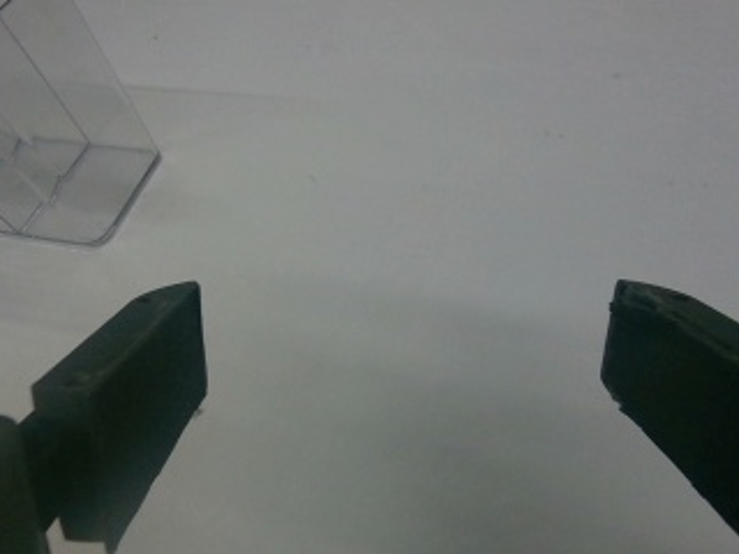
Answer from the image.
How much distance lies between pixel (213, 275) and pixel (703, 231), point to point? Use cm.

18.4

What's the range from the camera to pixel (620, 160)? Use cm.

20.8

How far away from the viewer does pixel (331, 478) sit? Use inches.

5.9

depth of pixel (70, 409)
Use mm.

61

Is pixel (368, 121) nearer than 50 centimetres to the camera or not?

Yes.

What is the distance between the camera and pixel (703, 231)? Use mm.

185

